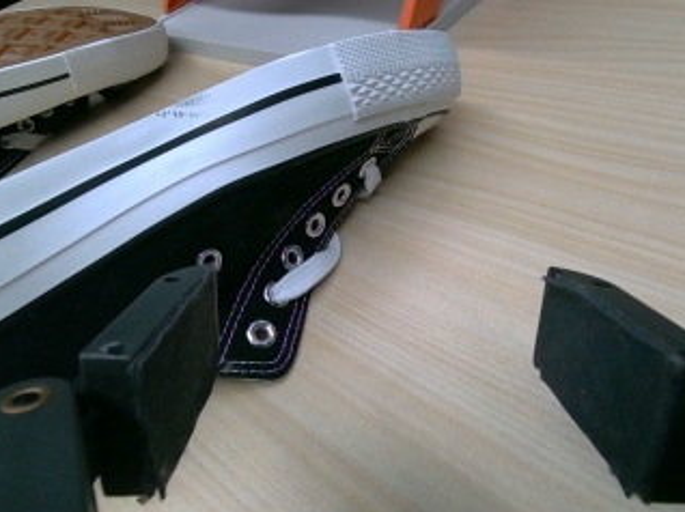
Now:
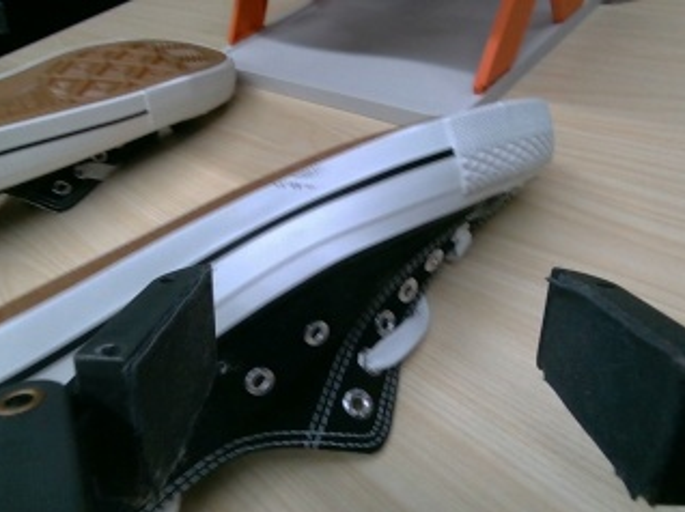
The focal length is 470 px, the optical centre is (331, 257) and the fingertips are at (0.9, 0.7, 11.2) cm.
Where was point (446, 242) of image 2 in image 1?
[353, 176]
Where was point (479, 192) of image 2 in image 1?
[372, 119]
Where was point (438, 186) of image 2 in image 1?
[326, 111]
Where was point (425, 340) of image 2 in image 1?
[334, 273]
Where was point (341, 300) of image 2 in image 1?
[233, 228]
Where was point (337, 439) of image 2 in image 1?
[239, 367]
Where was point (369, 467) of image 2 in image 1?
[272, 393]
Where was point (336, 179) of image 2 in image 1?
[220, 106]
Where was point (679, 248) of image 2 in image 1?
[584, 174]
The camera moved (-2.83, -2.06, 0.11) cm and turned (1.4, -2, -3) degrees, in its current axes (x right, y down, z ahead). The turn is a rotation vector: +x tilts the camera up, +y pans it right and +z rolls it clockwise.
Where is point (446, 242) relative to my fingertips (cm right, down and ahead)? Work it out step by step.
Match in image 1: (353, 176)
Lens distortion: small
With the camera's turn undone = (353, 176) rotated by (-1.4, 2, 3) degrees = (373, 189)
Parallax in x = 373 - 446 = -73 px
Pixels from centre = 373 - 331 = 42 px
Depth = (focal length * move right - pixels from centre * move ahead) / parallax = (470 * (-2.83) - 42 * 0.11) / (-73) = (-1330.1 - 4.62) / (-73) = -1334.72 / (-73) = 18.3 cm
Right of the camera = (x - centre x) * depth / focal length = (446 - 331) * 18.3 / 470 = 4.5 cm
Down from the camera = (y - centre y) * depth / focal length = (242 - 257) * 18.3 / 470 = -0.6 cm
From the fingertips = (right, down, depth) - fingertips = (4.5, -0.6, 18.3) - (0.9, 0.7, 11.2) = (3.6, -1.3, 7.1) cm
If I closed now, would that point be between the fingertips? no
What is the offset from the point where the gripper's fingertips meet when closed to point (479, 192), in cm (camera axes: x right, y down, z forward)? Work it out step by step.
Match in image 1: (372, 119)
Lens distortion: small
With the camera's turn undone = (372, 119) rotated by (-1.4, 2, 3) degrees = (395, 134)
Parallax in x = 395 - 479 = -84 px
Pixels from centre = 395 - 331 = 64 px
Depth = (focal length * move right - pixels from centre * move ahead) / parallax = (470 * (-2.83) - 64 * 0.11) / (-84) = (-1330.1 - 7.04) / (-84) = -1337.14 / (-84) = 15.9 cm
Right of the camera = (x - centre x) * depth / focal length = (479 - 331) * 15.9 / 470 = 5.0 cm
Down from the camera = (y - centre y) * depth / focal length = (192 - 257) * 15.9 / 470 = -2.2 cm
From the fingertips = (right, down, depth) - fingertips = (5.0, -2.2, 15.9) - (0.9, 0.7, 11.2) = (4.1, -2.9, 4.7) cm
If I closed now, would that point be between the fingertips? no
